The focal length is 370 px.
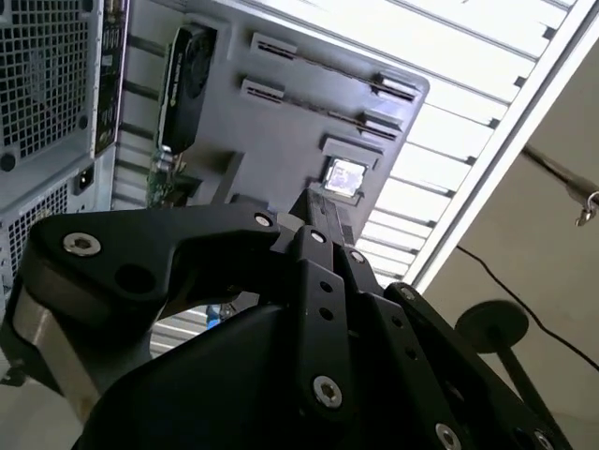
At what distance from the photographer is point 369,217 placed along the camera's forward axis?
0.403 meters

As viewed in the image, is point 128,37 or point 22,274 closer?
point 22,274

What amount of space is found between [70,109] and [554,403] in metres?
2.442

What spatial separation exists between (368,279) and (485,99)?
30.0 cm

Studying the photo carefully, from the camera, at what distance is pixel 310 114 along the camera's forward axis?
0.339 meters

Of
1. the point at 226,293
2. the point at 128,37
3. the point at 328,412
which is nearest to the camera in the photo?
the point at 328,412

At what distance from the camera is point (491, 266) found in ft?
4.695

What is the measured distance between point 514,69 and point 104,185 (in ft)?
1.323

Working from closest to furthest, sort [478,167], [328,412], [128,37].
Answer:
1. [328,412]
2. [128,37]
3. [478,167]

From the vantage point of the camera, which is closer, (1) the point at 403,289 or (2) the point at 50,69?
(1) the point at 403,289

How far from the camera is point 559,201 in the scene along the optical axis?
1285 millimetres

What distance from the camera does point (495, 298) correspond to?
1.516 meters

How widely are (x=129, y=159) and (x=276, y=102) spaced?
6.40 inches

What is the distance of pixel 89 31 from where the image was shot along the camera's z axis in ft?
0.816

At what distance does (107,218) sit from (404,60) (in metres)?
0.310

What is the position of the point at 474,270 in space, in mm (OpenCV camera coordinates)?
(686, 181, 1440)

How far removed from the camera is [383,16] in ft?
0.993

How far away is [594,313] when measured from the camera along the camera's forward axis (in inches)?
61.93

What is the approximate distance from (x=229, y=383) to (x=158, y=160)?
0.259m

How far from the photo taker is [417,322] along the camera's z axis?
0.107m

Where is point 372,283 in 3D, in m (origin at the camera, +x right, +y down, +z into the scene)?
(0.023, 0.018, 0.114)

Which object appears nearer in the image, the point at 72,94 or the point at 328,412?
the point at 328,412

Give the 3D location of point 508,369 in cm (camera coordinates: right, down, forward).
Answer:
(79.3, 54.9, 138.4)
